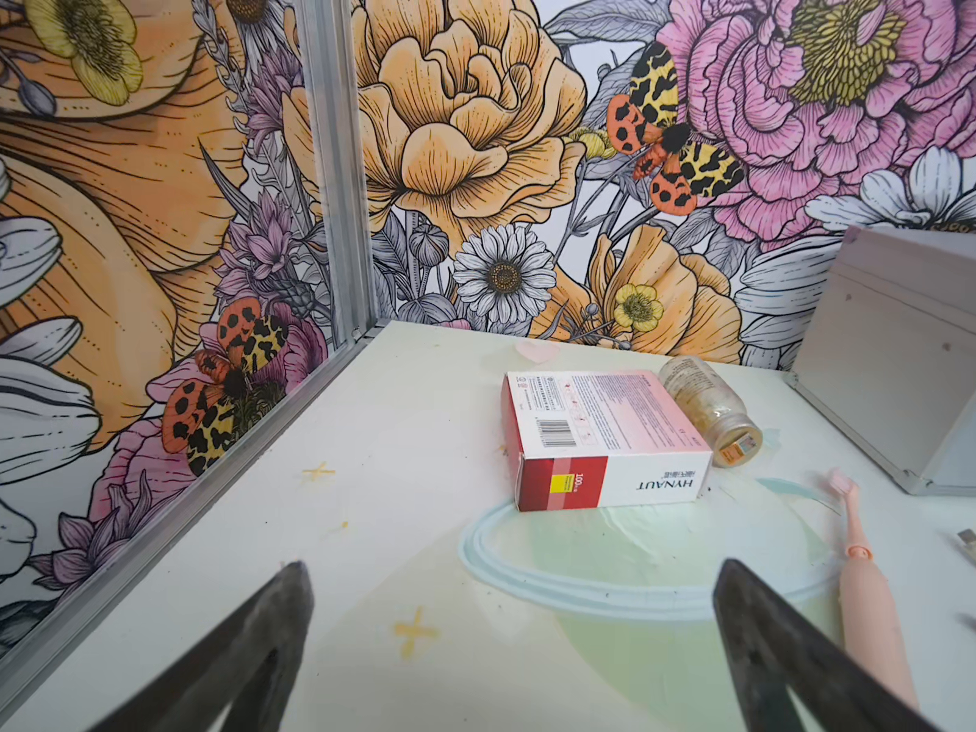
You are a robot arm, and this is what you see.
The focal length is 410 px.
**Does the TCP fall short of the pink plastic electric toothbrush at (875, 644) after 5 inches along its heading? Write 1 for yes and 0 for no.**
0

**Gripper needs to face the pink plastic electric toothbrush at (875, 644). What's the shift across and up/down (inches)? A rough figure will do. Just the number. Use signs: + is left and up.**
[-7, -5]

